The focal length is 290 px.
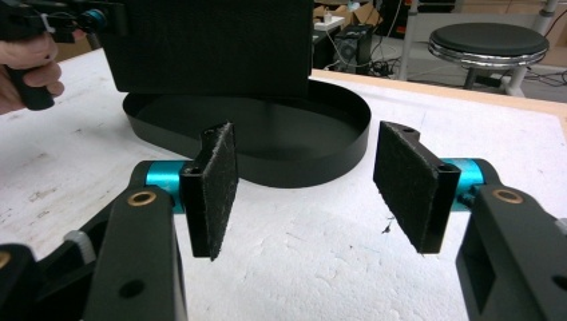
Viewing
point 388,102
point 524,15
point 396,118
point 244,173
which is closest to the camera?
point 244,173

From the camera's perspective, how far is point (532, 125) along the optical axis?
298 mm

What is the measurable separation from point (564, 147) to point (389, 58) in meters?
2.146

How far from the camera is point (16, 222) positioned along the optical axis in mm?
238

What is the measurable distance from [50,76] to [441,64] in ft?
7.632

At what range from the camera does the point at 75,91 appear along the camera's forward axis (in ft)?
1.490

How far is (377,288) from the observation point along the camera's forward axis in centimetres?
17.4

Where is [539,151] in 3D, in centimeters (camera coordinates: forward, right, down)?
(26.4, 23.5, -0.8)

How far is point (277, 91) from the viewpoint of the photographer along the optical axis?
273 millimetres

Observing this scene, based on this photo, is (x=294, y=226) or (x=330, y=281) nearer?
(x=330, y=281)

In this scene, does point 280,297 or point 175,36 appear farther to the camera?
point 175,36

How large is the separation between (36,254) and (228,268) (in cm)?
14.4

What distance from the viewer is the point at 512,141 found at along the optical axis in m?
0.278

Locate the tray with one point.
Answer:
[301, 154]

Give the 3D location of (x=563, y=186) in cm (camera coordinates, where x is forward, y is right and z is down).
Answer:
(22.8, 22.1, 2.1)

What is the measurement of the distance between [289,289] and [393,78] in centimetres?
198.5

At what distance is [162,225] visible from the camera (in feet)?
0.208

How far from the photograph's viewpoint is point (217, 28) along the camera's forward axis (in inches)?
9.90
